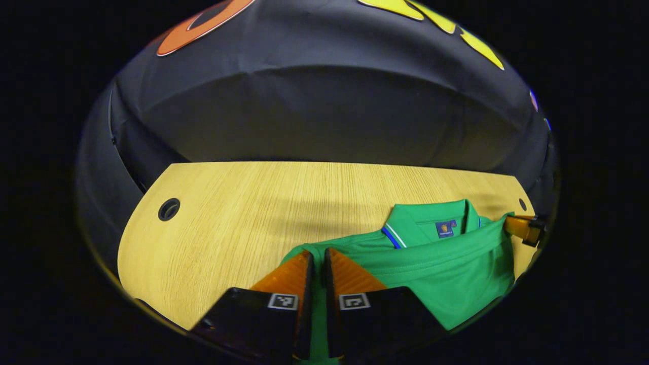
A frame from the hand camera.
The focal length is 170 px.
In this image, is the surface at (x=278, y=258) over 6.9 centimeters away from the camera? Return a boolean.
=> true
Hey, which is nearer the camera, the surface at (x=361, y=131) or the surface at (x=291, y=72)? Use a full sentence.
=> Weighing the surface at (x=361, y=131) against the surface at (x=291, y=72) for camera distance, the nearer is the surface at (x=291, y=72).
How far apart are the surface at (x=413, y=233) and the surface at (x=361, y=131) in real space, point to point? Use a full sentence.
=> The estimated distance from the surface at (x=361, y=131) to the surface at (x=413, y=233) is 17.8 centimeters.
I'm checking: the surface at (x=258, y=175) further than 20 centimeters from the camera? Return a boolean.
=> true
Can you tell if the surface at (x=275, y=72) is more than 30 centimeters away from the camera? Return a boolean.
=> false
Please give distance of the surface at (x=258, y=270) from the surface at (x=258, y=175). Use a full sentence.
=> The distance of the surface at (x=258, y=270) from the surface at (x=258, y=175) is about 17.2 centimeters.
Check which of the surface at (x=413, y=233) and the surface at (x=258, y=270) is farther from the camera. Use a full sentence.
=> In this photo, of the surface at (x=413, y=233) and the surface at (x=258, y=270), the more distant one is the surface at (x=413, y=233).
